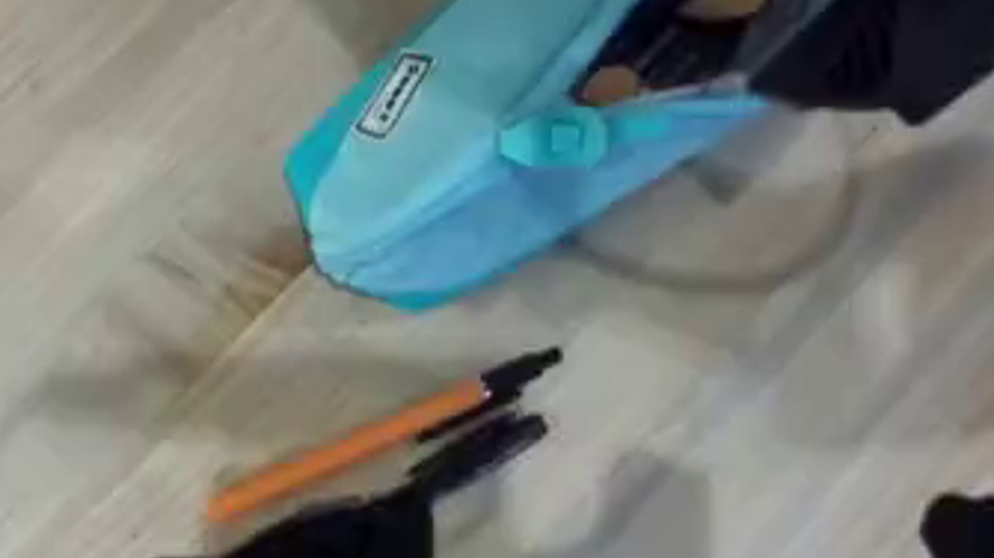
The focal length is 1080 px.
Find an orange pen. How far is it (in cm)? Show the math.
Pixel: (455, 408)
Edge pixels: (209, 514), (559, 360)
Apparent span = sqrt((559 - 209)^2 + (514 - 360)^2) = 382 px
Real span: about 14.5 cm
Distance = focal length * real span / apparent span = 1080 * 14.5 / 382 = 41.0 cm
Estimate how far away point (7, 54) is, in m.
0.396
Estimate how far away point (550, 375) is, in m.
0.422
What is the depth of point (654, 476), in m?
0.426
